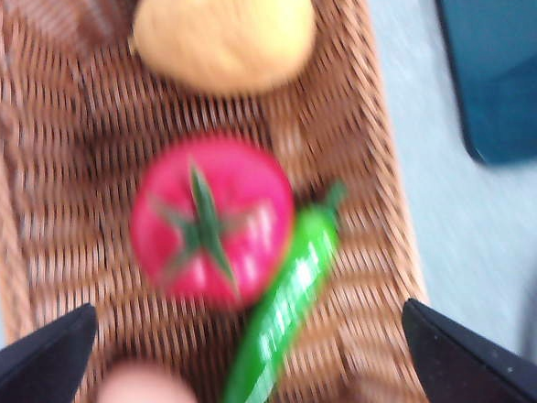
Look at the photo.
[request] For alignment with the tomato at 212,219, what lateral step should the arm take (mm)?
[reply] 18 mm to the left.
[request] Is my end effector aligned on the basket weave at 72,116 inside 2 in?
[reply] No.
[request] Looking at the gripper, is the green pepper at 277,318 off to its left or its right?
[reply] Right.
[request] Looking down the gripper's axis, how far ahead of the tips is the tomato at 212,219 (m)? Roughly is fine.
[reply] Around 0.07 m.
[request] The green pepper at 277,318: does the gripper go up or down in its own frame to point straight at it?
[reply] Down.
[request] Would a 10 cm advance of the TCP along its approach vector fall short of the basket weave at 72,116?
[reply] Yes.
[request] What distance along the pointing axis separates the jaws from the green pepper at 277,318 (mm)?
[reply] Around 86 mm.
